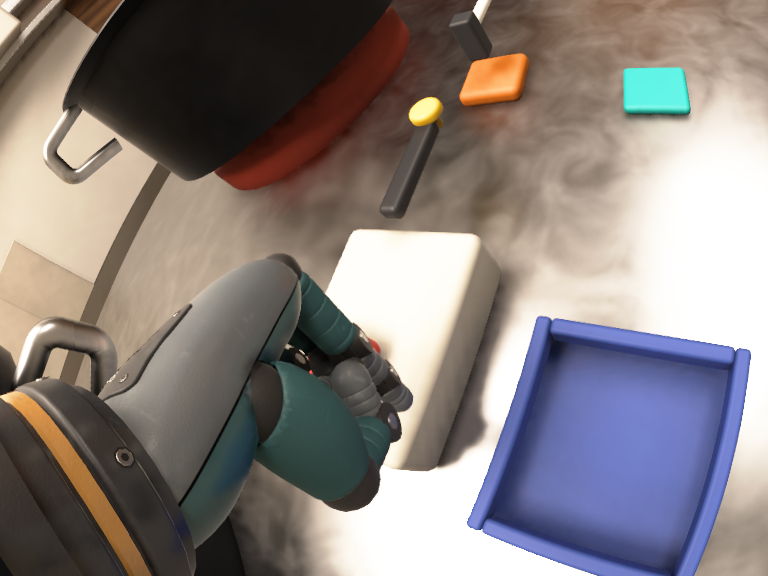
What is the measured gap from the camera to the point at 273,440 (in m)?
0.09

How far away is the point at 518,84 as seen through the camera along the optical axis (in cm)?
34.3

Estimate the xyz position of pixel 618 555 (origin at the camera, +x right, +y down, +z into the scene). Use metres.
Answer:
(0.128, 0.146, 0.155)

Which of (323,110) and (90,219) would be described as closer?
(323,110)

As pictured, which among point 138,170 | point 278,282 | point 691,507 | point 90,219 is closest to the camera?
point 278,282

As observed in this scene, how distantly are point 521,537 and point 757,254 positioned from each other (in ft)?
0.76

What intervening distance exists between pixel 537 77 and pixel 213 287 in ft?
1.28

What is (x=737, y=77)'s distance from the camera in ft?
0.71

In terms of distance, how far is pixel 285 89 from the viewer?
0.41 meters

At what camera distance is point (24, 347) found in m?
0.24

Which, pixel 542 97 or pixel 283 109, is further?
pixel 283 109

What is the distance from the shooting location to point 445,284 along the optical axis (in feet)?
0.81

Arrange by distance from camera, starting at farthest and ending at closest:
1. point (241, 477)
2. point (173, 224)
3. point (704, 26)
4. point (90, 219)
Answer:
point (90, 219)
point (173, 224)
point (704, 26)
point (241, 477)

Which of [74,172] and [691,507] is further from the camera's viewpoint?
[74,172]

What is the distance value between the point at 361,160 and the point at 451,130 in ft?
0.40

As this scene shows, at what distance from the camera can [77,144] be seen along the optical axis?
926 mm

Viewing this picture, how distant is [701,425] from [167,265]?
824 millimetres

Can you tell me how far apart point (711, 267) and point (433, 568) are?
272 millimetres

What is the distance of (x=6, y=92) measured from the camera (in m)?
0.69

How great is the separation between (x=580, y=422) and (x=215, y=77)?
0.47 m

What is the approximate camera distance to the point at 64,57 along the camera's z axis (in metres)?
0.81

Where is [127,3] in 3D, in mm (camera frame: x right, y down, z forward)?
(-256, -284, 264)

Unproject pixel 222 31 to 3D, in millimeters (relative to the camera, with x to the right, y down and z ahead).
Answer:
(-173, -274, 337)
